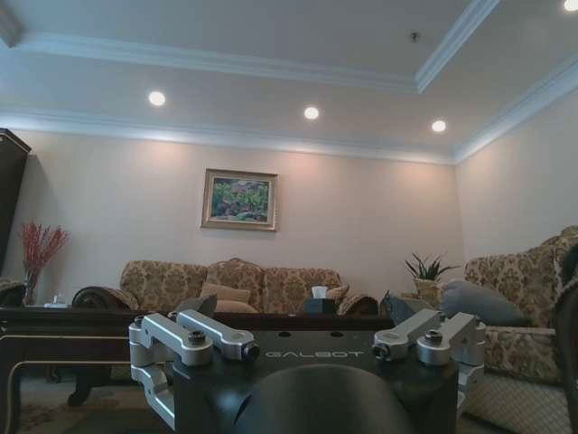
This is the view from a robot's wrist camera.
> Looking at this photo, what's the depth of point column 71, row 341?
~1.33 m
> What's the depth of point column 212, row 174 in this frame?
~3.80 m
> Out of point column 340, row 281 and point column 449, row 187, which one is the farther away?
point column 449, row 187
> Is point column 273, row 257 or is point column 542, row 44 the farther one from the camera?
point column 273, row 257
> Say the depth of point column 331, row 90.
~3.27 m
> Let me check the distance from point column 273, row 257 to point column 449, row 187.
~2.31 m
